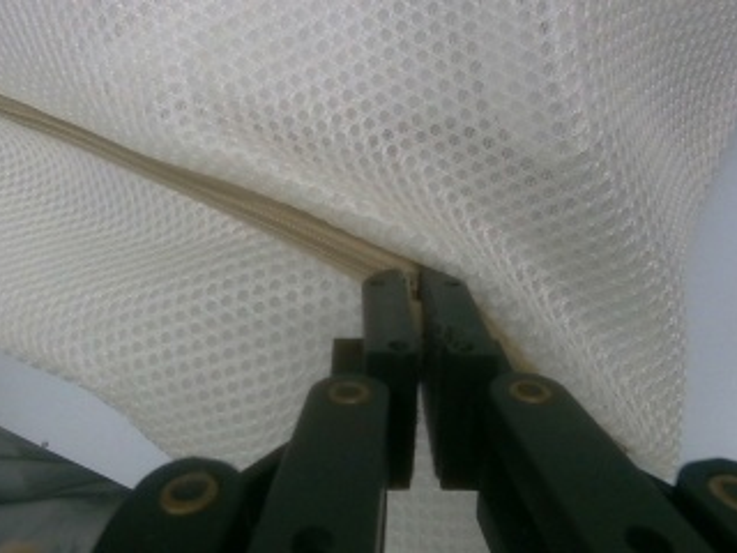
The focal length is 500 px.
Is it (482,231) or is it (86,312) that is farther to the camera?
(86,312)

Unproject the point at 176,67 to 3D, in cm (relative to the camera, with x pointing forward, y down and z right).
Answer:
(10.9, -4.6, -4.2)

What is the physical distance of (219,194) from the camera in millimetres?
127

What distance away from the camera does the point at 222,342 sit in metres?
0.11

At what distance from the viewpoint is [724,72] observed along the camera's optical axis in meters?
0.13

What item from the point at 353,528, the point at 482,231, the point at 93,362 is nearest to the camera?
the point at 353,528

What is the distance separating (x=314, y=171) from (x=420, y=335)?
0.04m

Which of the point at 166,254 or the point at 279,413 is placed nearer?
the point at 279,413

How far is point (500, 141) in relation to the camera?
9.5 cm

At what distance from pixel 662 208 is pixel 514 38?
1.90 inches

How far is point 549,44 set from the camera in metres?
0.09

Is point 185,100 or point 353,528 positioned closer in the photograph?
point 353,528

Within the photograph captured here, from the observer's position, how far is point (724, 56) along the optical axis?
0.418 feet

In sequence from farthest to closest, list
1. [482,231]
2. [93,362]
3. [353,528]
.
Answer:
[93,362] > [482,231] > [353,528]

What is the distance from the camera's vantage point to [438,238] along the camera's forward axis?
102 mm

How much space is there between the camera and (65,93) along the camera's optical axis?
135mm

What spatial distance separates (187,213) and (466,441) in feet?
0.32

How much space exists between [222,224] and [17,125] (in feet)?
0.31

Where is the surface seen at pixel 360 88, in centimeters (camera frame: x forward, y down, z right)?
(9.7, -3.6, -0.2)

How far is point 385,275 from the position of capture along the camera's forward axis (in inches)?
3.85

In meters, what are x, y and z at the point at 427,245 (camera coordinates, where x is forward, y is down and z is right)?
(0.102, -0.006, 0.012)

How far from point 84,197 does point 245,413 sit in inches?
3.90
